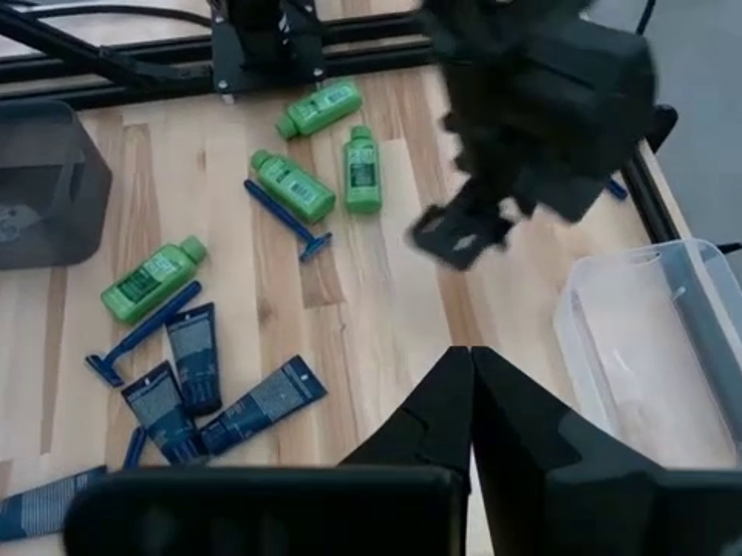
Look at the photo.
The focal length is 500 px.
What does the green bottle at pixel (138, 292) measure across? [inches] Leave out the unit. 1.5
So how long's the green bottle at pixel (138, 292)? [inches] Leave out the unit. 3.9
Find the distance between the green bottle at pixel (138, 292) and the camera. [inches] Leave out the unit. 17.9
